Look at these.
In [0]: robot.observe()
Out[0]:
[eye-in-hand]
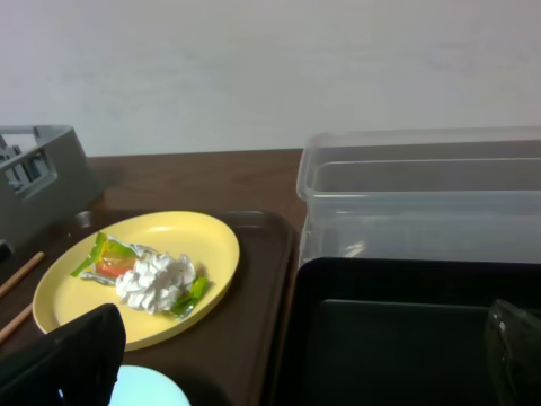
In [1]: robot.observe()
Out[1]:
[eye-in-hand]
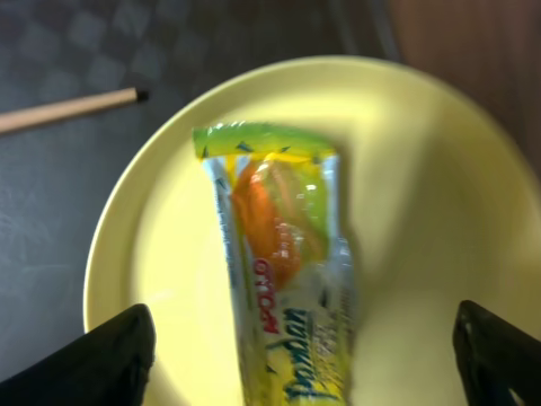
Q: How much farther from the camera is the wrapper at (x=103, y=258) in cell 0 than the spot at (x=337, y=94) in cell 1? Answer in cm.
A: 22.3 cm
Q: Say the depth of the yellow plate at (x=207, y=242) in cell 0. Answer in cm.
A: 40.2 cm
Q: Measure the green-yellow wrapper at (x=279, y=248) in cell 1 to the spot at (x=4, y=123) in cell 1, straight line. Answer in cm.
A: 11.5 cm
